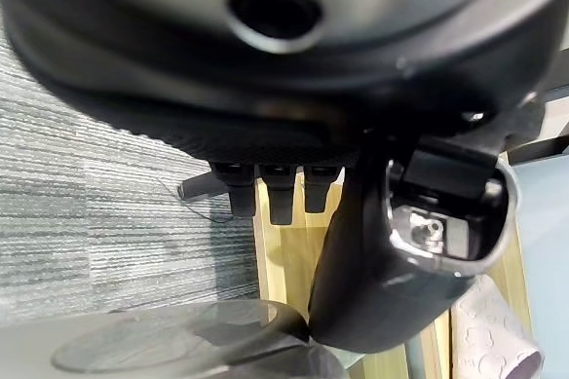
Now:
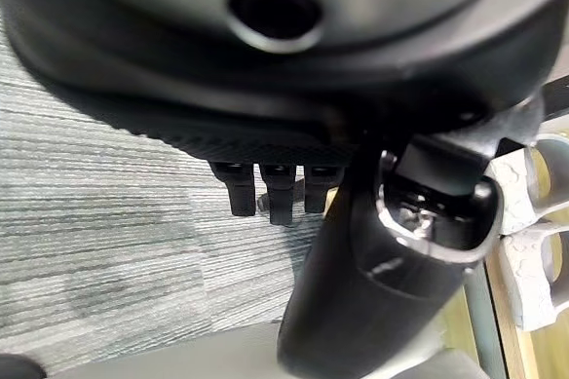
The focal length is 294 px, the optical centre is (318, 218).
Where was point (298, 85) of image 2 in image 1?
on the gripper
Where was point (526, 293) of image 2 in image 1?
hidden
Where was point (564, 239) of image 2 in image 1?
hidden
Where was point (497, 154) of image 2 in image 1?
on the gripper
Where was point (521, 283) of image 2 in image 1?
hidden
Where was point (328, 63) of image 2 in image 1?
on the gripper
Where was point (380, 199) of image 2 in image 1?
moved
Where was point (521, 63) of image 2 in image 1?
on the gripper
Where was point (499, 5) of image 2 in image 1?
on the gripper
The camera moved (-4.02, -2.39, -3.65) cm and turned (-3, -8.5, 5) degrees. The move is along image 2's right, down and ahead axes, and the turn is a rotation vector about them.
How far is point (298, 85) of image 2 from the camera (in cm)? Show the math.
Same point in image 1: it moves with the camera, so can't triangulate
Estimated depth: about 4.9 cm
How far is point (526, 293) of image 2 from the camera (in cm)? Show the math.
Same point in image 1: hidden, so can't triangulate
Estimated depth: about 24.0 cm
